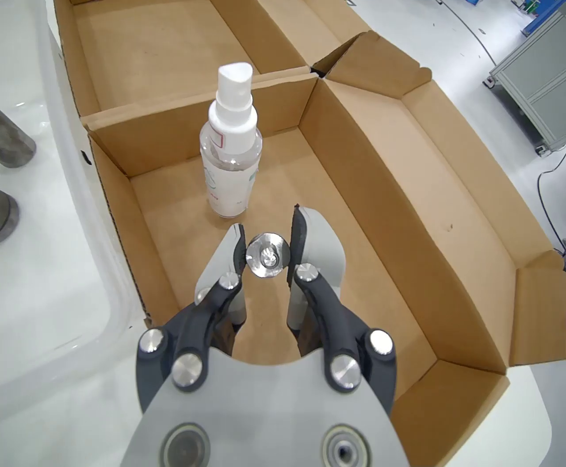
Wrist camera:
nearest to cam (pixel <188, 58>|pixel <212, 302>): pixel <212, 302>
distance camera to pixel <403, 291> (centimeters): 22
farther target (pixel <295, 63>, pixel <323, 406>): pixel <295, 63>
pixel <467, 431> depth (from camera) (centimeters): 13
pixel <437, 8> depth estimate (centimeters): 203
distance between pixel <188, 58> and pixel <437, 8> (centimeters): 340
